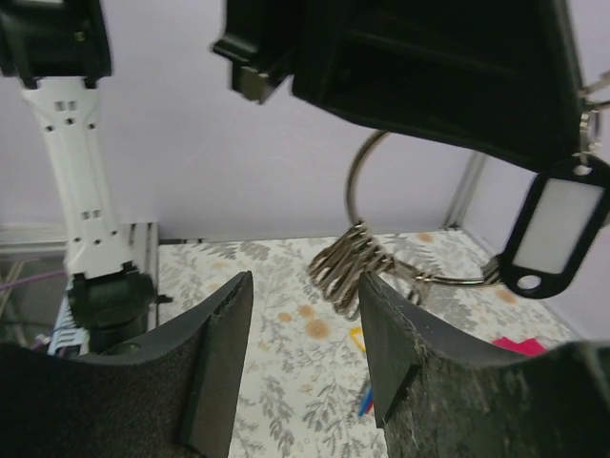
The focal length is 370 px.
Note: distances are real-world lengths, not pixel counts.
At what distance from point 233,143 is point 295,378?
435 millimetres

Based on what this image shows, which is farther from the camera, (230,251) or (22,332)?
(230,251)

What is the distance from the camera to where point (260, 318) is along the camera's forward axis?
58.2cm

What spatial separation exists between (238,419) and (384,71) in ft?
1.458

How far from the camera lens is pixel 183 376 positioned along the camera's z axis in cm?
6.9

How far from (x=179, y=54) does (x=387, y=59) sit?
0.590 metres

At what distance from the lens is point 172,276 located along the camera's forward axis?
630 mm

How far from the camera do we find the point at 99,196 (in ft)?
1.242

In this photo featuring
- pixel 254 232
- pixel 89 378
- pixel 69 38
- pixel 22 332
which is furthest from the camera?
pixel 254 232

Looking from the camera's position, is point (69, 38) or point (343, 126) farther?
point (343, 126)

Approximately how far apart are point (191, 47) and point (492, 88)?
605 millimetres

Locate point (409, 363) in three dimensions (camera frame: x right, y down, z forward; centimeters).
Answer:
(2.1, 2.7, 7.7)

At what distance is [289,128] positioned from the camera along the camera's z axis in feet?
2.358

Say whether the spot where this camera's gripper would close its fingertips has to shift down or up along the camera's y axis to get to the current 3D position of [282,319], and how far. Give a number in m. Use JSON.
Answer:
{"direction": "down", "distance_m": 0.117}

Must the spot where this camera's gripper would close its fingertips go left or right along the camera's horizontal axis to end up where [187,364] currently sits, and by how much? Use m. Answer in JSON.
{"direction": "left", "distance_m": 0.022}

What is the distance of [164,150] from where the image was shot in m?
0.672

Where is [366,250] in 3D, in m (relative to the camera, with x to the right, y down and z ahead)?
(0.025, 0.007, 0.158)

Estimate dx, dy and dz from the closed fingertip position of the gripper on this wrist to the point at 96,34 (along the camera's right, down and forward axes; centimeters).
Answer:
(-19.0, -19.7, 18.2)

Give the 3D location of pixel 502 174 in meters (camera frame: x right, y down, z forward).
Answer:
(0.442, -0.135, 0.843)

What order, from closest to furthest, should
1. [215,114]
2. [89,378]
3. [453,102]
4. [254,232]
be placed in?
[89,378] < [453,102] < [215,114] < [254,232]

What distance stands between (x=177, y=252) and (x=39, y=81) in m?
0.396

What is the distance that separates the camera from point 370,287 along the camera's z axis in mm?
127

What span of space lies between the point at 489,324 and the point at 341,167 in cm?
41.9

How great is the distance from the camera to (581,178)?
10.6 centimetres

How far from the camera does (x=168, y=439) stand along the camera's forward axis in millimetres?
67

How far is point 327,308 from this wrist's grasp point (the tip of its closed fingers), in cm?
48.8

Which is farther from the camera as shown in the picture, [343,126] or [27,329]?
[343,126]
